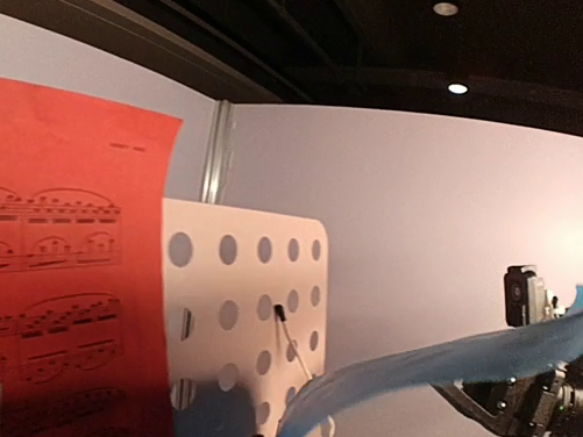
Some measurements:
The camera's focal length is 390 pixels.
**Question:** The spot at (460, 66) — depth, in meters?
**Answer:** 2.879 meters

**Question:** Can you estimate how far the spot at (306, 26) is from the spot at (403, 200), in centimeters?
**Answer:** 257.5 centimeters

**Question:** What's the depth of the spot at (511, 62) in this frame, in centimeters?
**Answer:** 249.8 centimeters

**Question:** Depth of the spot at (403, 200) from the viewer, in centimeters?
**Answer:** 70.5 centimeters

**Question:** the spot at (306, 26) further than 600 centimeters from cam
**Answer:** no

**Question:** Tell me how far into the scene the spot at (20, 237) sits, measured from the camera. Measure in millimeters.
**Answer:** 126 millimeters

